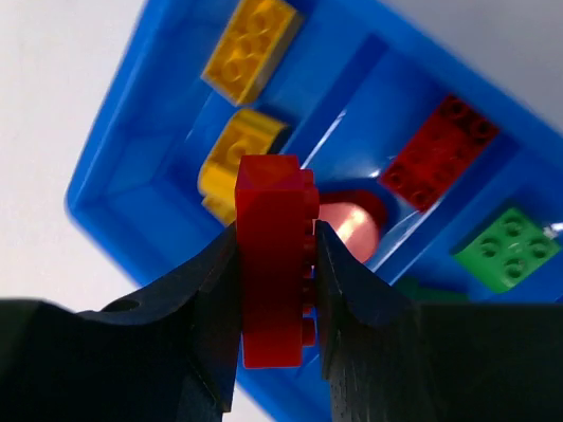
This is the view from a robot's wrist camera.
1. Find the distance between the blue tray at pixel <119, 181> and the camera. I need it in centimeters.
Around 26.5 cm
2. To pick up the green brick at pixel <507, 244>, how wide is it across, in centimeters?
Around 4.4 cm
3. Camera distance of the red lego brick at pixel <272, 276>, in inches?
Around 4.8 in
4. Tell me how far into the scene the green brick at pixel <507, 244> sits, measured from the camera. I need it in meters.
Around 0.212 m
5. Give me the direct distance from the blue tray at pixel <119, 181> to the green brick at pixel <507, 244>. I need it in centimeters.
Around 23.0 cm
